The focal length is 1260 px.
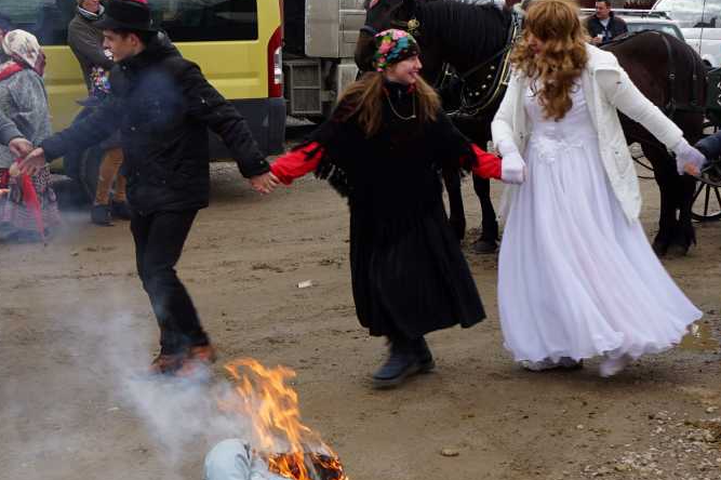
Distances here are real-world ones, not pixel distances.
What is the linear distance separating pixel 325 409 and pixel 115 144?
5768 millimetres

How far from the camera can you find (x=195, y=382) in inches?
253

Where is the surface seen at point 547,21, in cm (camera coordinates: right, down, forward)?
(95, -111, 633)

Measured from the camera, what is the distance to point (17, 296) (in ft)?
28.2

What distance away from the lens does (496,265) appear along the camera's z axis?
895cm

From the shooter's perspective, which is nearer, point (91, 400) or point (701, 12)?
point (91, 400)

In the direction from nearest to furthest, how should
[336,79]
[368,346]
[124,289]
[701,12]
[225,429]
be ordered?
[225,429]
[368,346]
[124,289]
[336,79]
[701,12]

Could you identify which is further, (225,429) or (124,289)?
(124,289)

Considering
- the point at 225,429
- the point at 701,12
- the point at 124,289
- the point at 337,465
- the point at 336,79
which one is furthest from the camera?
the point at 701,12

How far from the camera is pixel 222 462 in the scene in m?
4.04

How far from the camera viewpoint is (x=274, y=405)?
4.85 meters

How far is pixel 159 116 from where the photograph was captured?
6.43m

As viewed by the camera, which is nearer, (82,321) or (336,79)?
(82,321)

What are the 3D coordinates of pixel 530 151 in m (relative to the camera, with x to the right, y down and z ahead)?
(0.89, -0.46, 6.51)

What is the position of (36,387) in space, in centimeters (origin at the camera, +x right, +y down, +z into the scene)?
(-167, 76, 654)

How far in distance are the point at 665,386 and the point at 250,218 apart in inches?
228

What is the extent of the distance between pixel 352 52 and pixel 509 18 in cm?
531

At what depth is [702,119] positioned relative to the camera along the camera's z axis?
9587mm

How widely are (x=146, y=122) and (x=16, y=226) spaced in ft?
16.1

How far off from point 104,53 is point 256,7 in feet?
5.76

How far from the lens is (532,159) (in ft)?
21.3

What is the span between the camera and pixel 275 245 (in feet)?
33.4

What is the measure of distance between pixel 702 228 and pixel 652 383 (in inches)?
175
